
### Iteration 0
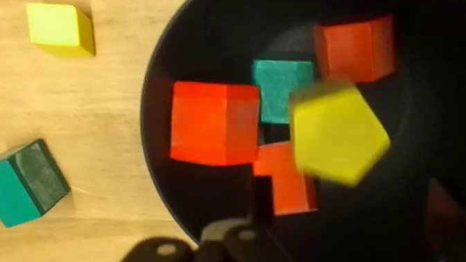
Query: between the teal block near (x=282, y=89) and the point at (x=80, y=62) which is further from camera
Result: point at (x=80, y=62)
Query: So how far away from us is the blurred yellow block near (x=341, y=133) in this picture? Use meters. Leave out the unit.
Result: 0.219

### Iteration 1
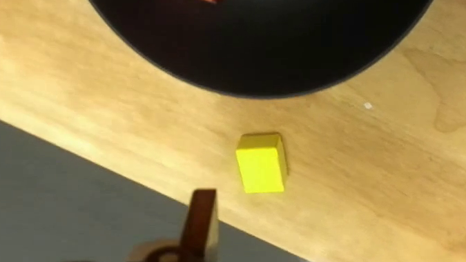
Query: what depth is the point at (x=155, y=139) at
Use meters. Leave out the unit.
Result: 0.366
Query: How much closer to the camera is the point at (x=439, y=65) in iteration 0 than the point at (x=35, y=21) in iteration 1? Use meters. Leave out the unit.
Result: 0.084
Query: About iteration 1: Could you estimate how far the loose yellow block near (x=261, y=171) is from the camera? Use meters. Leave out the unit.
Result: 0.337
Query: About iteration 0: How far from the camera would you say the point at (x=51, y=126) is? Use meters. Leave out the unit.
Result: 0.327
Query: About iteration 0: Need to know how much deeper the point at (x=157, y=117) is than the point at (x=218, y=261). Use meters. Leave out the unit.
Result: 0.131
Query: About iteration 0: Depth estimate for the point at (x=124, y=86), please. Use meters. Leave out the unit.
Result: 0.308
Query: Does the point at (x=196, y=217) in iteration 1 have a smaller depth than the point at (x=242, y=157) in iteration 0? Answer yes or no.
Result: Yes
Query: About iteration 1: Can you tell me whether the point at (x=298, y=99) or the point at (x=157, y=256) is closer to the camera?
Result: point at (x=157, y=256)
